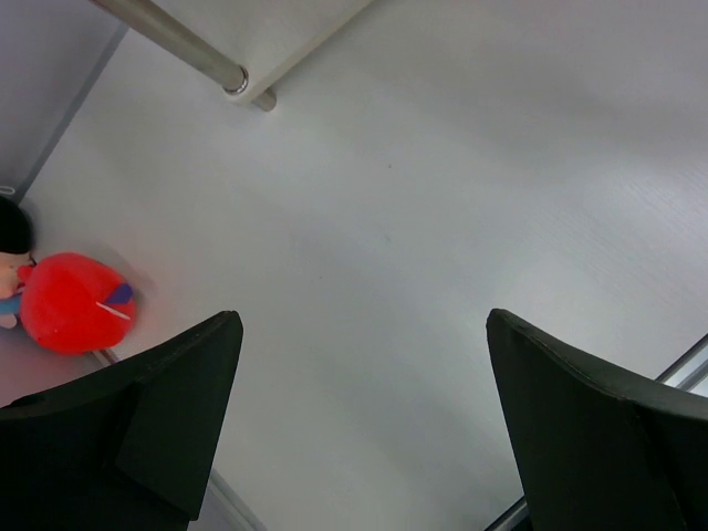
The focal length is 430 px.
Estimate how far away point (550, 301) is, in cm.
41.2
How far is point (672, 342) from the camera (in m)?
0.384
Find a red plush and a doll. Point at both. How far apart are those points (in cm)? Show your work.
Red plush: pixel (77, 310), depth ≈ 45.8 cm
Doll: pixel (16, 226), depth ≈ 56.3 cm
Offset across the image ≈ 18.1 cm
Depth offset = 56.3 - 45.8 = 10.5 cm
Total distance = √(offset across the image² + depth offset²) = √(18.1² + 10.5²) = 20.9 cm
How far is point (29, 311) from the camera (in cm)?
46.5
